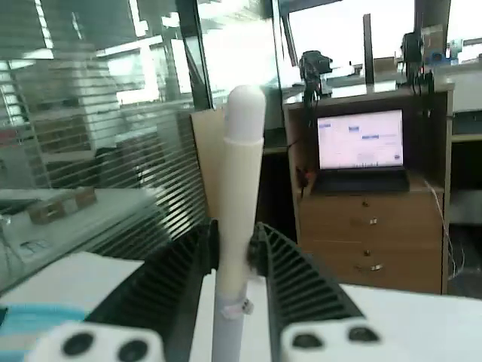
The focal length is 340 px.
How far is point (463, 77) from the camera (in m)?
1.82
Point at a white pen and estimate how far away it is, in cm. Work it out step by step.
Pixel: (240, 204)
Edges: (218, 222), (254, 224)
Span in pixels = √((254 - 218)² + (224 - 222)²) = 36 px
Physical span ≈ 1.4 cm
Depth = focal length × physical span / span in pixels = 340 × 1.4 / 36 = 13.2 cm
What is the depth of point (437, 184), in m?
1.16
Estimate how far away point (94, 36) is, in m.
0.88
